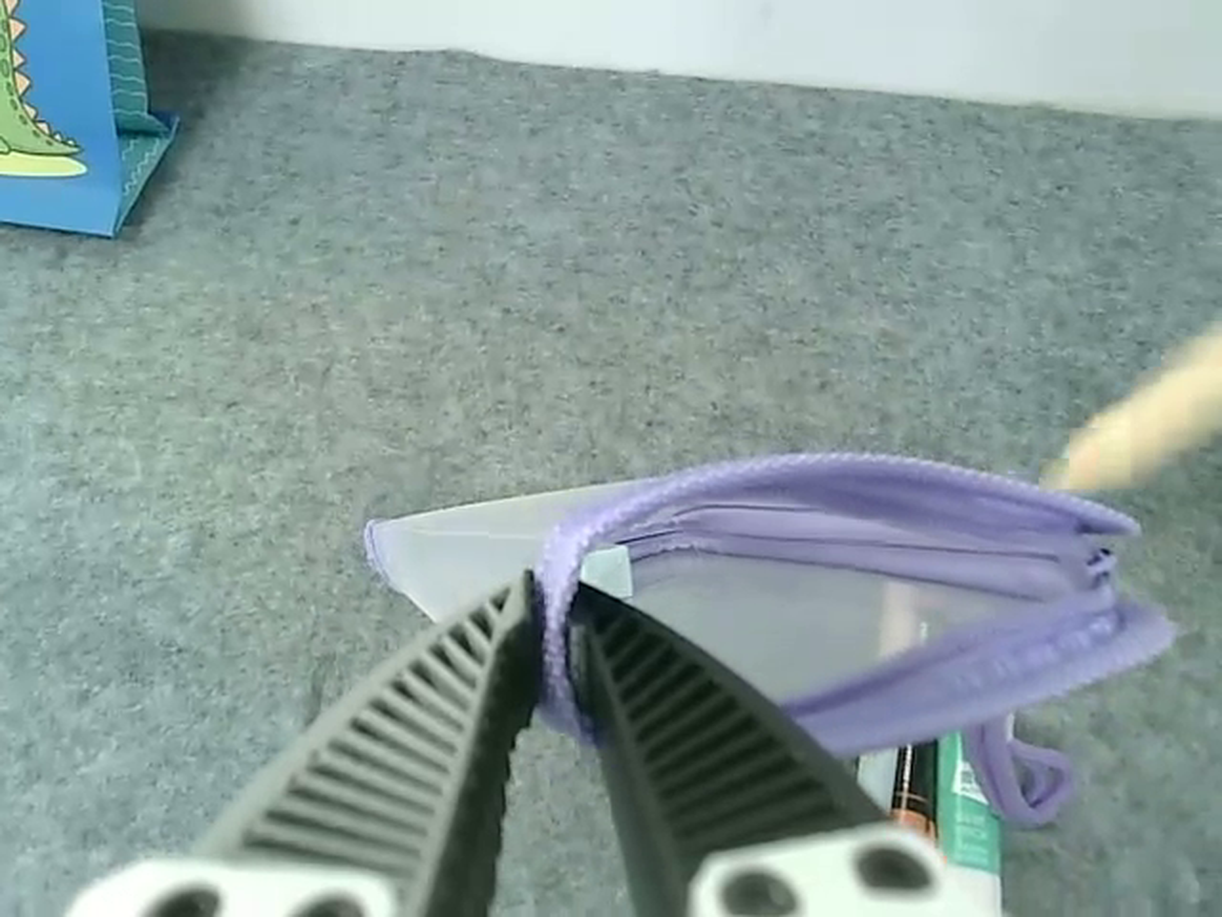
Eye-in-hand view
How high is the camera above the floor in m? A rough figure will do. Approx. 0.31m.
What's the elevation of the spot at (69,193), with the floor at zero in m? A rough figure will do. Approx. 0.02m.
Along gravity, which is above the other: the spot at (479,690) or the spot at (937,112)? The spot at (479,690).
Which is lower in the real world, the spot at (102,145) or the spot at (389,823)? The spot at (102,145).
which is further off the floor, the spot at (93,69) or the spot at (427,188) The spot at (93,69).
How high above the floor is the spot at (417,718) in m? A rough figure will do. Approx. 0.21m.
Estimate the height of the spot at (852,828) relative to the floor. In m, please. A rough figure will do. Approx. 0.23m.
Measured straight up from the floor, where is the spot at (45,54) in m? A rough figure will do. Approx. 0.06m.
